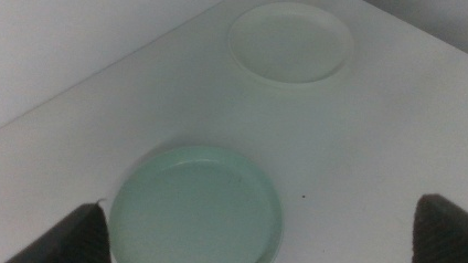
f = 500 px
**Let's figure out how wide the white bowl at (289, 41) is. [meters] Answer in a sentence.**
In reality, the white bowl at (289, 41) is 0.188 m wide.

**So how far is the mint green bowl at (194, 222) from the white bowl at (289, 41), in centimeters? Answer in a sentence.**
The vector from the mint green bowl at (194, 222) to the white bowl at (289, 41) has a length of 33.4 cm.

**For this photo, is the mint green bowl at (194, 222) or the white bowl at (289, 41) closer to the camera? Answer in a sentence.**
Comparing how far the mint green bowl at (194, 222) and the white bowl at (289, 41) are from the camera, the nearer is the mint green bowl.

